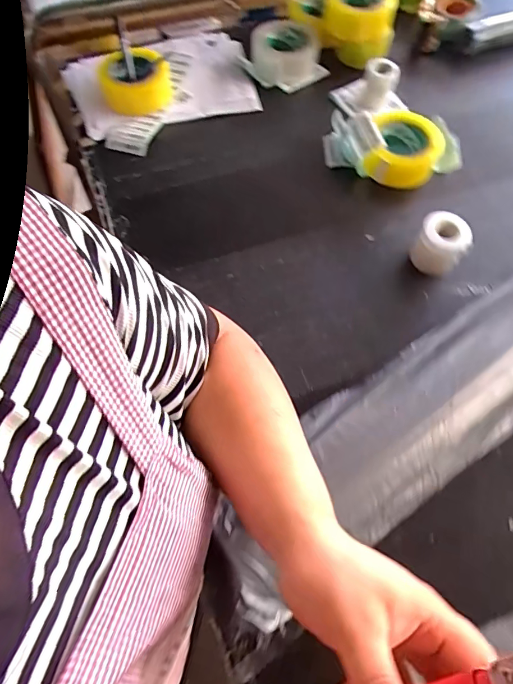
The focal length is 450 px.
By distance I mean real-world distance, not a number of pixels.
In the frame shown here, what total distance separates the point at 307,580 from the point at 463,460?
288 millimetres

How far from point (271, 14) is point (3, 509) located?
1.005 m

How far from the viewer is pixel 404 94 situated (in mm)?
898

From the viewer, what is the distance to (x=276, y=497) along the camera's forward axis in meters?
0.311

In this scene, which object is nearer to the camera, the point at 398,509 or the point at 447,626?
the point at 447,626

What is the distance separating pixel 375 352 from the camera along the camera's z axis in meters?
0.591

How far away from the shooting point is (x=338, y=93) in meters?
0.822

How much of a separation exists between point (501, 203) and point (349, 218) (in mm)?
251

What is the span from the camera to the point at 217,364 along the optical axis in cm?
39.2

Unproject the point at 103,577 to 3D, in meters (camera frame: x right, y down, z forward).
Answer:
(-0.084, 0.129, 0.246)

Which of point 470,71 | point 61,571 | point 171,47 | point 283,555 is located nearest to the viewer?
point 61,571

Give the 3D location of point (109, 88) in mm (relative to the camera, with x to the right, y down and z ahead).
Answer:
(-262, -450, 794)

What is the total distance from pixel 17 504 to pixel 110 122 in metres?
0.766

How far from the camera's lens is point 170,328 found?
0.340 meters

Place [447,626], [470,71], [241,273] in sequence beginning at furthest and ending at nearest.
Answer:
[470,71] → [241,273] → [447,626]

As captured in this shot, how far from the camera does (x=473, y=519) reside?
0.551m

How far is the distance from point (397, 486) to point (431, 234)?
353 millimetres

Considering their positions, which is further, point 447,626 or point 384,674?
point 447,626

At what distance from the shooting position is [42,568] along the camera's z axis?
21.9 cm

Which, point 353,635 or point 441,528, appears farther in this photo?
point 441,528

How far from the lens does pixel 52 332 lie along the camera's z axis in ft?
0.774

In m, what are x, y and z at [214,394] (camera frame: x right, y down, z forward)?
(-0.035, 0.044, 0.379)

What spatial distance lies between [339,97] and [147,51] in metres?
0.353
